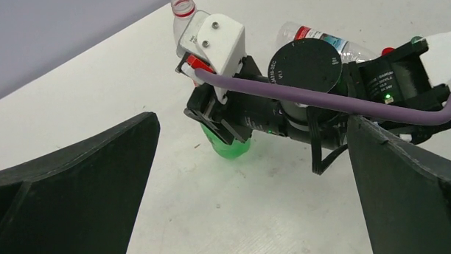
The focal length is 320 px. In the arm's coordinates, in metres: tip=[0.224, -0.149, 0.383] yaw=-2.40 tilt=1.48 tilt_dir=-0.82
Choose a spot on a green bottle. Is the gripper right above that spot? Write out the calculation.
Green bottle: at (235, 153)
Going straight down, the gripper lands at: (279, 240)
Offset right in the picture ≈ -0.066 m
Offset up in the picture ≈ 0.119 m
Picture right, in the arm's axes = (cos(yaw), sin(yaw)) = (cos(-2.40), sin(-2.40)) = (-0.737, -0.675)
Picture up, in the arm's axes = (-sin(yaw), cos(yaw)) = (0.675, -0.737)
Move = offset right · picture right + offset up · picture up = -0.066 · (-0.737, -0.675) + 0.119 · (0.675, -0.737) = (0.129, -0.043) m
New position = tip + move = (0.224, -0.149) + (0.129, -0.043) = (0.353, -0.192) m
Length of the move = √(0.129² + (-0.043)²) = 0.136 m
Lined up (within 0.02 m)? 0.136 ≥ 0.02, so no
